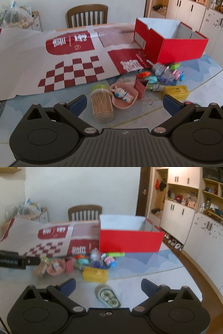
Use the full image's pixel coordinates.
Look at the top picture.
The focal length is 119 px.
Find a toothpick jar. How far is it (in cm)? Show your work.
Location: (102, 104)
Endpoints: (91, 105), (111, 102)
Span in pixels = sqrt((111 - 91)^2 + (105 - 102)^2) = 20 px
True span: about 4.2 cm
Depth = focal length * true span / span in pixels = 119 * 4.2 / 20 = 25.0 cm
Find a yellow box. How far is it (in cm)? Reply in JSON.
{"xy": [177, 92], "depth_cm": 28.4}
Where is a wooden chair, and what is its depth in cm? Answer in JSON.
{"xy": [87, 15], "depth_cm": 118.8}
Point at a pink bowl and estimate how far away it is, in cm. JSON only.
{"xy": [125, 102], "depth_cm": 27.2}
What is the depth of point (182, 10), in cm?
210.6
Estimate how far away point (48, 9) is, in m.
0.94
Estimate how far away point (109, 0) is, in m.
1.19
